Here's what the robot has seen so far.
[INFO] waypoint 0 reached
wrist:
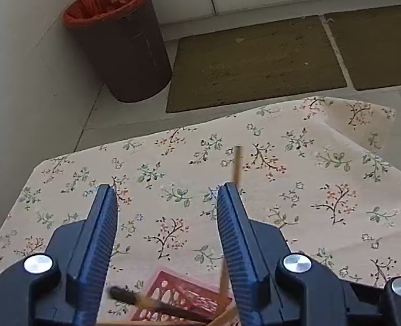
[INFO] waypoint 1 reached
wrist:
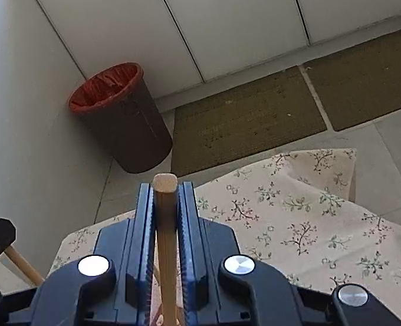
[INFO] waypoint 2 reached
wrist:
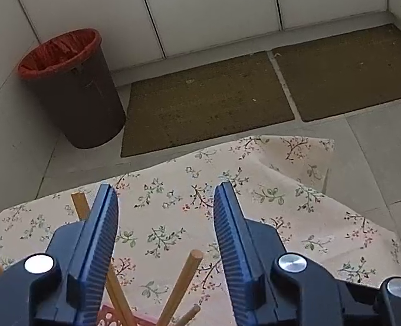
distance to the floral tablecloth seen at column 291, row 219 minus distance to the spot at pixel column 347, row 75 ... -57 cm
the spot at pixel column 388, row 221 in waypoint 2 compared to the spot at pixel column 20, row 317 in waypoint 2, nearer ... The spot at pixel column 20, row 317 in waypoint 2
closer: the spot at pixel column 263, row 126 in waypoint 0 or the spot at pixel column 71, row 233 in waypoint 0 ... The spot at pixel column 71, row 233 in waypoint 0
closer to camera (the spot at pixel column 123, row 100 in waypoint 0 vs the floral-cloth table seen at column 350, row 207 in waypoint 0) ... The floral-cloth table seen at column 350, row 207 in waypoint 0
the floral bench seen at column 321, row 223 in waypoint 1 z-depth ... 52 cm
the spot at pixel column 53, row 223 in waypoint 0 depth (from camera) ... 49 cm
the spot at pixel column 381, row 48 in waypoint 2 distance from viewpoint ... 106 cm
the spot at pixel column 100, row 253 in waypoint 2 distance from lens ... 9 cm
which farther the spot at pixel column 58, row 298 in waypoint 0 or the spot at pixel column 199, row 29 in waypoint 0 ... The spot at pixel column 199, row 29 in waypoint 0
